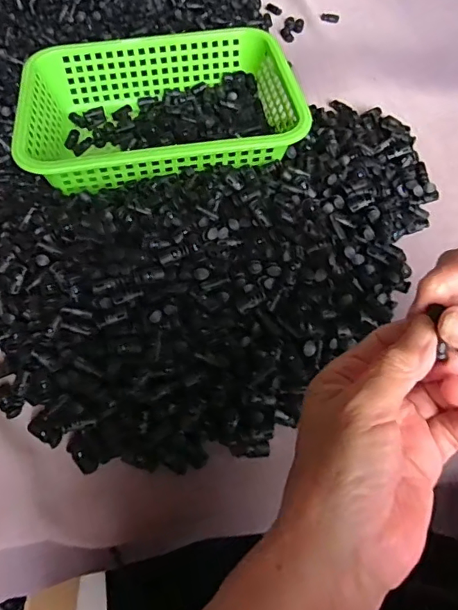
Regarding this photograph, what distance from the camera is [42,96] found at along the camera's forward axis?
547mm

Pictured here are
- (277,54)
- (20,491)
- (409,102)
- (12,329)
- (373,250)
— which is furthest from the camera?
(409,102)

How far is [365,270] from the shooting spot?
0.457 m

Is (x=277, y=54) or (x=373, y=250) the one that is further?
(x=277, y=54)

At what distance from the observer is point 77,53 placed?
566 mm

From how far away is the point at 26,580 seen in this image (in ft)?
1.448

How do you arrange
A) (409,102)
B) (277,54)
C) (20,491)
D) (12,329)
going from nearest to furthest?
1. (20,491)
2. (12,329)
3. (277,54)
4. (409,102)

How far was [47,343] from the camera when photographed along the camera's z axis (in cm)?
40.7

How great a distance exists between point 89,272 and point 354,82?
0.470m

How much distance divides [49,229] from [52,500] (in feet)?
0.743

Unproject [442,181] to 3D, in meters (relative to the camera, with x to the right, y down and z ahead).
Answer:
(0.244, -0.143, 0.568)

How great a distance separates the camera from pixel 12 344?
0.415 metres

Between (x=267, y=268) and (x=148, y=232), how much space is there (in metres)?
0.108

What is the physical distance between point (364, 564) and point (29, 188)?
1.561 ft

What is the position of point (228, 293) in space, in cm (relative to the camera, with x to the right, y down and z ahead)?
(-0.1, -1.2, 42.3)

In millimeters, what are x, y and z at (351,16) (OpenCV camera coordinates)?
(197, -463, 752)

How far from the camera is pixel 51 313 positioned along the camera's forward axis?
1.355 feet

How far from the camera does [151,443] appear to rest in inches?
14.69

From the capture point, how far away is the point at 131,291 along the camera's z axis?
0.412m

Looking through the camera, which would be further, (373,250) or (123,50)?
(123,50)

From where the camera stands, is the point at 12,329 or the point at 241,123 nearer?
the point at 12,329

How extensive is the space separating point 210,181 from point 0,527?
33.2cm

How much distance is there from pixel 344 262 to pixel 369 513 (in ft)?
0.874
